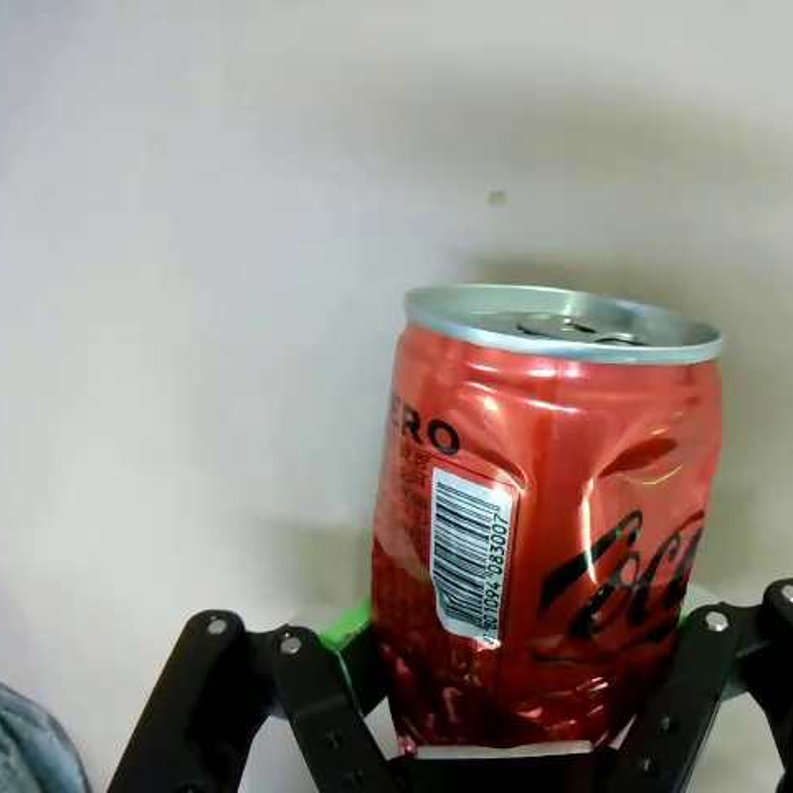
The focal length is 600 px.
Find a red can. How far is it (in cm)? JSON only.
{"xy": [552, 428], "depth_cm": 8.2}
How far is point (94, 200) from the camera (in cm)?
12.9
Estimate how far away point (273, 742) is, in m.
0.179
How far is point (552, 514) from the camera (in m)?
0.085
